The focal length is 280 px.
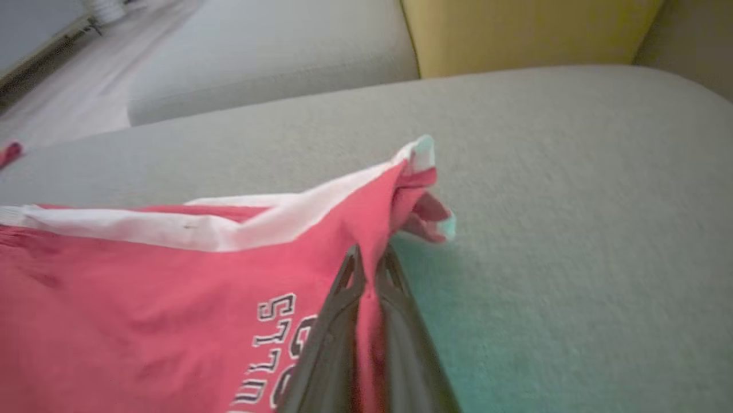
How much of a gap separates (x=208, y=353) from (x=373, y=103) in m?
0.262

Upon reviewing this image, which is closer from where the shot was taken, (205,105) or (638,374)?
(638,374)

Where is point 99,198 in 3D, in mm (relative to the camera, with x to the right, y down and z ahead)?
(-252, -30, 258)

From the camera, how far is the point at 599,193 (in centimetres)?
18.7

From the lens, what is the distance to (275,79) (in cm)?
46.9

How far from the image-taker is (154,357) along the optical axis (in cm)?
14.2

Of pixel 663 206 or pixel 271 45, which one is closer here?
pixel 663 206

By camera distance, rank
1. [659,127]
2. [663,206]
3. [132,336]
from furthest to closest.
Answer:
[659,127], [663,206], [132,336]

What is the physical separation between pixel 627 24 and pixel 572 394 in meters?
0.485

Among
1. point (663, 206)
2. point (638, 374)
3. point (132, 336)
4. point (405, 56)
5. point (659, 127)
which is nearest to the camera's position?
point (638, 374)

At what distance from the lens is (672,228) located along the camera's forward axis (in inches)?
6.53

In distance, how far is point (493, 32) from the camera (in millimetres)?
363

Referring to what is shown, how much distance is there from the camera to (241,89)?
47.8cm

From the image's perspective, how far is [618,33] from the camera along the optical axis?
0.360 metres

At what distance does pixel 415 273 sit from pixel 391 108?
18.7cm

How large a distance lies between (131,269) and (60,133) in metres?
1.752

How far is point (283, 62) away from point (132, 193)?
0.336 m

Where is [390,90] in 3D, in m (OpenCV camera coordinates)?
(0.026, -0.151, 0.307)

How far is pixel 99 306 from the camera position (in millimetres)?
162

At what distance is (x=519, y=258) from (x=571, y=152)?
0.111 meters

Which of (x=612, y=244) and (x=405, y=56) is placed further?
(x=405, y=56)

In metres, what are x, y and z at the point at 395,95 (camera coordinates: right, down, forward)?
(0.030, -0.142, 0.298)

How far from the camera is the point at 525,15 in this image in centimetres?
34.3
